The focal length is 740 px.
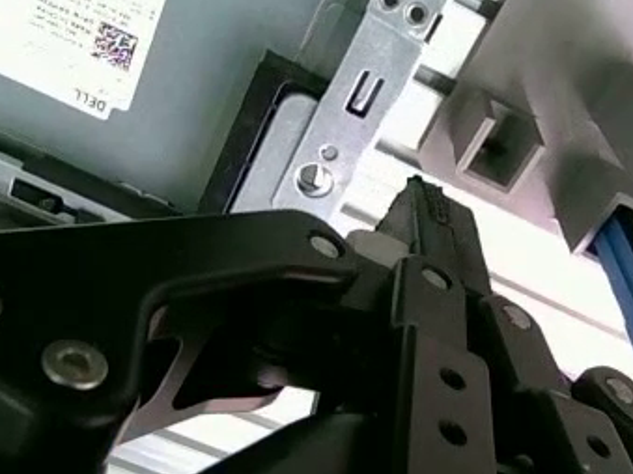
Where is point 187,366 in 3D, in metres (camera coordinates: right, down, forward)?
(-0.018, 0.019, 0.107)

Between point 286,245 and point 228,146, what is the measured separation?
0.287 feet

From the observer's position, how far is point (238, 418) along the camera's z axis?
45.9 cm

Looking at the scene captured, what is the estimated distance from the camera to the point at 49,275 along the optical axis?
88 millimetres

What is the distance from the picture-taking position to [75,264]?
3.57 inches

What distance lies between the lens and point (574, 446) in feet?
0.285

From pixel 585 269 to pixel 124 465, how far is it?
0.321 meters

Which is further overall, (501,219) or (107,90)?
(501,219)

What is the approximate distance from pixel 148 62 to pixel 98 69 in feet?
0.045

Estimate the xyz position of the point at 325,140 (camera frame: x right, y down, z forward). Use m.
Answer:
(0.003, -0.024, 0.188)

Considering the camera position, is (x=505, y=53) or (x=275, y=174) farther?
(x=505, y=53)

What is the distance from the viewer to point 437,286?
11.8 centimetres

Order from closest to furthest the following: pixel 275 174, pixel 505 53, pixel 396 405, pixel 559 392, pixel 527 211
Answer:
pixel 396 405 → pixel 559 392 → pixel 275 174 → pixel 505 53 → pixel 527 211

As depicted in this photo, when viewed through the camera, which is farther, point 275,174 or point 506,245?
point 506,245

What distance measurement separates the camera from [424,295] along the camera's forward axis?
0.113m

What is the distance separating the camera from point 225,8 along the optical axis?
7.37 inches

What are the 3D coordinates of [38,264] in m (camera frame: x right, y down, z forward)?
(-0.032, 0.003, 0.088)

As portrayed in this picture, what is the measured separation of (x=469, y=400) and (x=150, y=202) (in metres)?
0.144

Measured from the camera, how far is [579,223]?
340 millimetres

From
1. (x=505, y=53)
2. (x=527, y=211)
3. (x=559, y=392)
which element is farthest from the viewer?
(x=527, y=211)

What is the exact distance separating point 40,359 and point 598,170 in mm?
316

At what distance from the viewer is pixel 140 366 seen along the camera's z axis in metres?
0.080
